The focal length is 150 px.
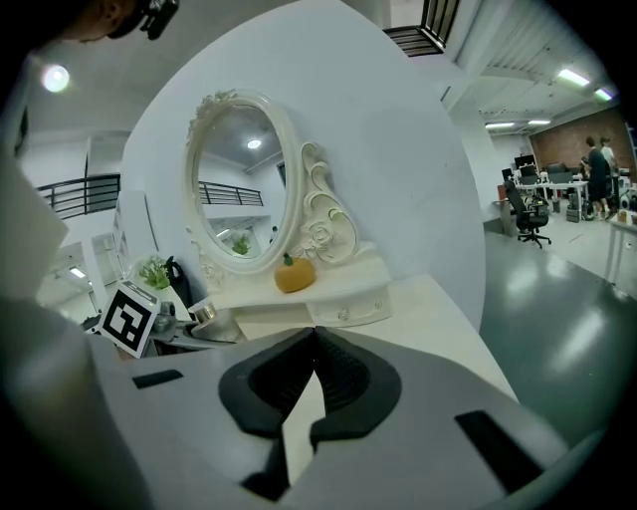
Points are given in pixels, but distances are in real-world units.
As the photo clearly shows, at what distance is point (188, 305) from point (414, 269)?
1057 millimetres

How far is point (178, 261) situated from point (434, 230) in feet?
4.300

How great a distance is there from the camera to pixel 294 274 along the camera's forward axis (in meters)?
0.325

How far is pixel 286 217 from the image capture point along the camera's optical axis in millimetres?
382

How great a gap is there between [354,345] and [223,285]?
0.621 meters

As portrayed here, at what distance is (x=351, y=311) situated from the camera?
271 millimetres

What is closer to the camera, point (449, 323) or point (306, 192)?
point (449, 323)

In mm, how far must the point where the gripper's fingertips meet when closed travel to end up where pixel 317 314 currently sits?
216

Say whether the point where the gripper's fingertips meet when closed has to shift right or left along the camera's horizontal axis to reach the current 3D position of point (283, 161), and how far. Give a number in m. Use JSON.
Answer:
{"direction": "left", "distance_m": 0.096}

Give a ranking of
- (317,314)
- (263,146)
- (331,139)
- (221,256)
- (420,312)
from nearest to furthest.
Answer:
(420,312)
(317,314)
(331,139)
(263,146)
(221,256)

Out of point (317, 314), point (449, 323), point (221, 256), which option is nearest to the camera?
point (449, 323)

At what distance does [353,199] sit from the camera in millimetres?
368

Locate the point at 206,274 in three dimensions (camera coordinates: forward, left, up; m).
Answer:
(0.539, 0.467, -0.090)

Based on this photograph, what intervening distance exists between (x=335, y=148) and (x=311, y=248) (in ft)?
0.894

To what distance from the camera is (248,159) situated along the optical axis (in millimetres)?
447

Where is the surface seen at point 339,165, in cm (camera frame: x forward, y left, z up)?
(35.6, -5.5, 22.5)

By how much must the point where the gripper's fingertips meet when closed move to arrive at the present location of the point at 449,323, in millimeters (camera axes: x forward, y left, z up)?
(83, -224, -64)

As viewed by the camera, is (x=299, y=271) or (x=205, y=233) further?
(x=205, y=233)

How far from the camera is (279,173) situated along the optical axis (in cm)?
41.3

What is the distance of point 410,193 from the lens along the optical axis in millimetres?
324

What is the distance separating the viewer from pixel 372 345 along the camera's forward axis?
7.7cm

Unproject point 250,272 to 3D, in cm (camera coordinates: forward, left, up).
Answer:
(47.0, 22.6, -6.5)

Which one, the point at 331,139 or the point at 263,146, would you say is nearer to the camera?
the point at 331,139

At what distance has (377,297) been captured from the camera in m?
0.259

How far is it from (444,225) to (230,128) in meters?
0.763

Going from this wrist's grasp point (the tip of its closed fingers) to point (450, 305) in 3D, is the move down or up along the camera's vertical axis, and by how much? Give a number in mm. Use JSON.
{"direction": "down", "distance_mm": 46}

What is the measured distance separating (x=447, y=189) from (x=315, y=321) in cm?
45.5
